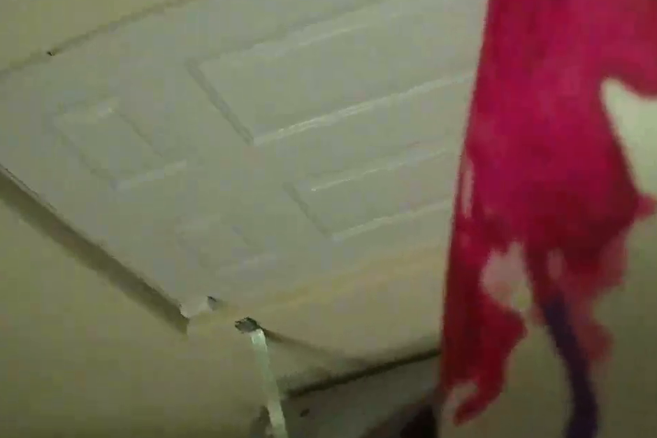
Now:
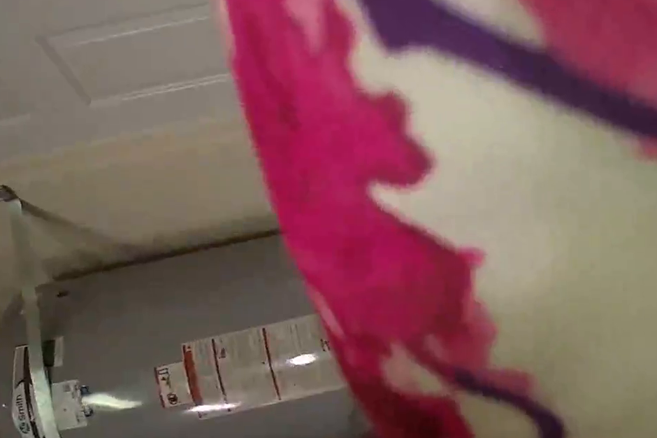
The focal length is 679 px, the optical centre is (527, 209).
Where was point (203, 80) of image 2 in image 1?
[435, 205]
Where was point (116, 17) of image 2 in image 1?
[359, 160]
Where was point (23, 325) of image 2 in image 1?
out of view
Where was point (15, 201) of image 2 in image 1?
[258, 330]
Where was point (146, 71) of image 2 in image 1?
[385, 204]
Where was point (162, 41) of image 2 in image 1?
[401, 176]
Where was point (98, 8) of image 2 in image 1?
[343, 154]
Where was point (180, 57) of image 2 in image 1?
[417, 188]
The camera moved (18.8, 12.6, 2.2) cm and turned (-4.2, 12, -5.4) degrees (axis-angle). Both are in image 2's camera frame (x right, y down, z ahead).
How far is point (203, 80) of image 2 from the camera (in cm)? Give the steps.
Same point in image 1: (435, 205)
Lens distortion: too large to triangulate
Depth by eye ≈ 139.7 cm
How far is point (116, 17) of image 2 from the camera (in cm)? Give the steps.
Same point in image 1: (359, 160)
Lens distortion: too large to triangulate
Depth by eye ≈ 120.2 cm
